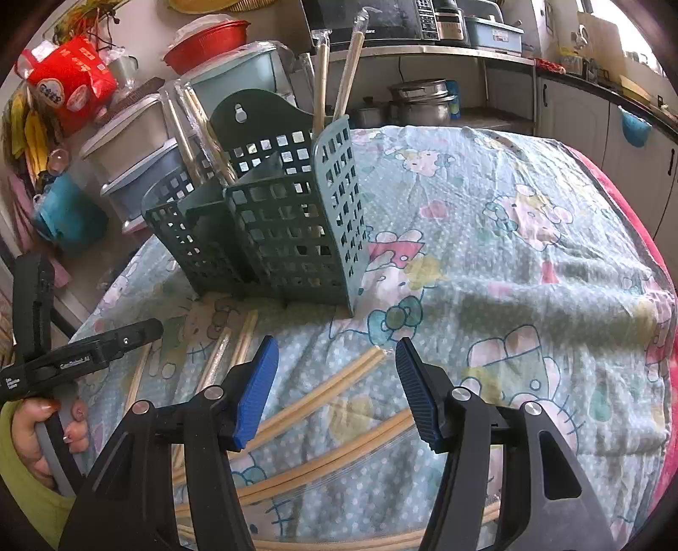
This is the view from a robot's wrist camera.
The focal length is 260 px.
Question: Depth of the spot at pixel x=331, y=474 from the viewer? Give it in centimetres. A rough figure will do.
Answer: 11cm from the camera.

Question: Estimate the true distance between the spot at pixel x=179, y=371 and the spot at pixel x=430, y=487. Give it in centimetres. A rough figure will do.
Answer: Close to 20cm.

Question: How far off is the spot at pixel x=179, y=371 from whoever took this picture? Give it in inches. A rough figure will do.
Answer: It's roughly 7in from the lens.

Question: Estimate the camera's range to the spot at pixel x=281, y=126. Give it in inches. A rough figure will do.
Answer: Around 7in.

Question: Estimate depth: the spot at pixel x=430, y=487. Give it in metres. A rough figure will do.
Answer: 0.10m, roughly.

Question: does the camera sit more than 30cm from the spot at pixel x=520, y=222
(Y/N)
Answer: N.

